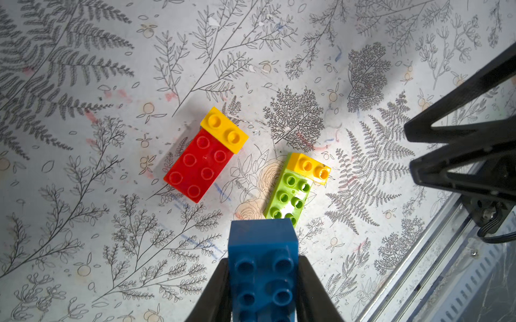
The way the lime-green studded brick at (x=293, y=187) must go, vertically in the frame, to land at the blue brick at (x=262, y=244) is down.
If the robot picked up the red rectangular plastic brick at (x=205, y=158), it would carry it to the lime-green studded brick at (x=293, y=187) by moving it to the right in the frame.
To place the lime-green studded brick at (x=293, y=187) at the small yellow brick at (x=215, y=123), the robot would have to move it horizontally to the left in the image.
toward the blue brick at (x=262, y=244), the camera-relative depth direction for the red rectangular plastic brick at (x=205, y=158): closer
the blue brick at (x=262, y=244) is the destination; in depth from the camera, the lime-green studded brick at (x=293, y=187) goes closer
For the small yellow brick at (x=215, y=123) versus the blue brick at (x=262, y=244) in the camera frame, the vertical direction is up.
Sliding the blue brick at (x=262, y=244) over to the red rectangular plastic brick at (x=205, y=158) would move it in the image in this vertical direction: up.
